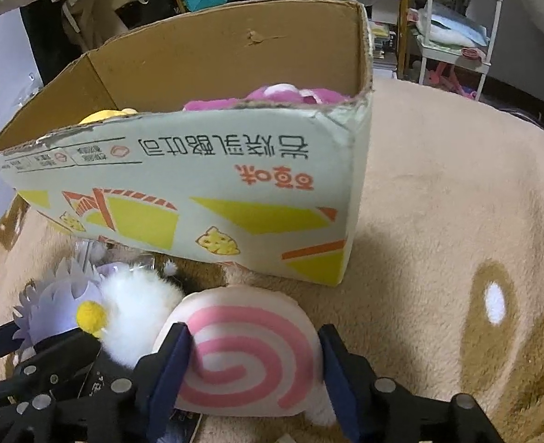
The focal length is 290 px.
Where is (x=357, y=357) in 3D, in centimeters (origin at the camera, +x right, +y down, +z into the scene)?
(3.1, 4.6, 8.8)

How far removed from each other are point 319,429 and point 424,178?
7.17 inches

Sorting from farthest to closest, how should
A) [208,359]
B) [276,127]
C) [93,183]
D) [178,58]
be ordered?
[178,58] → [93,183] → [208,359] → [276,127]

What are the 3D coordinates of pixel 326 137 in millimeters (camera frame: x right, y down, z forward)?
(14, -22, 71)

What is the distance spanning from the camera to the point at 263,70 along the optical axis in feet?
0.644

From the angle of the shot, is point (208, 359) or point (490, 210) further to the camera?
point (490, 210)

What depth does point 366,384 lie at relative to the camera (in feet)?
0.242

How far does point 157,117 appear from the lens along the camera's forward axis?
0.076 m

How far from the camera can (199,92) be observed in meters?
0.224

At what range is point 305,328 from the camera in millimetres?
103

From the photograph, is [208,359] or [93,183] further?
[93,183]

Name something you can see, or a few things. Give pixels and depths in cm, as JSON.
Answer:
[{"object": "tan patterned rug", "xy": [486, 237], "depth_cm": 16.0}, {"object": "dark packet", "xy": [171, 441], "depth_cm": 10.2}, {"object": "round pink-swirl plush", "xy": [250, 353], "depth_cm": 9.7}, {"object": "box", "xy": [208, 191], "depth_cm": 10.4}]

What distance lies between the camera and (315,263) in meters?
0.134

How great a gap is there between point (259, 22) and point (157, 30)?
8.3 cm

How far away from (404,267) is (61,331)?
0.674 ft

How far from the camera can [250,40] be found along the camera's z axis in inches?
6.99

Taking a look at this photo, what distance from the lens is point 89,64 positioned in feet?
0.662

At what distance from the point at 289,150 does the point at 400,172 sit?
15.2 centimetres
